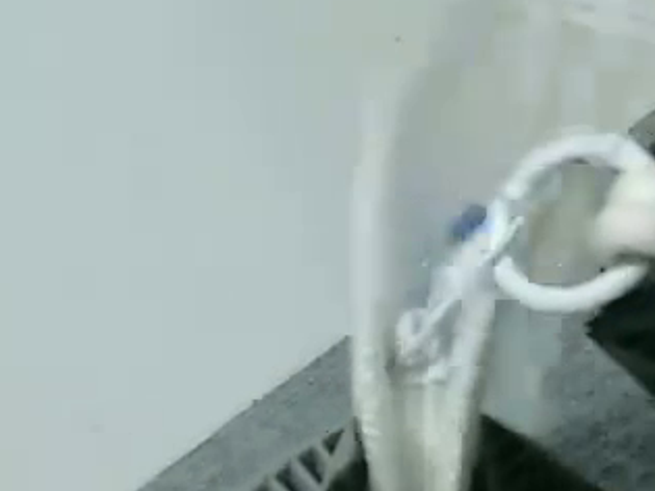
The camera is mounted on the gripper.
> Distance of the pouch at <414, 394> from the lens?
0.123m.
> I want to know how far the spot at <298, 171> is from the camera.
0.459m.
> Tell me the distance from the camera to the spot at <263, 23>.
0.437m.
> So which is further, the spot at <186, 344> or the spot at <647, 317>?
The spot at <186, 344>.
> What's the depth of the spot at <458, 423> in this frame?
0.118m.
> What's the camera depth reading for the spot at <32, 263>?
0.437m.
